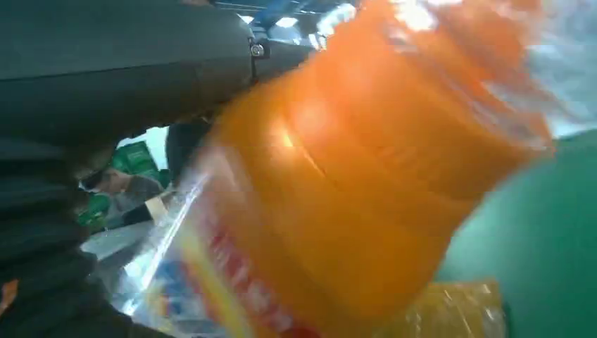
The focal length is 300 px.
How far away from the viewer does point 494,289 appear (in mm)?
200

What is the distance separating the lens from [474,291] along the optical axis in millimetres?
204

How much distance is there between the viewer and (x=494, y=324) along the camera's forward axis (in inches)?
6.88
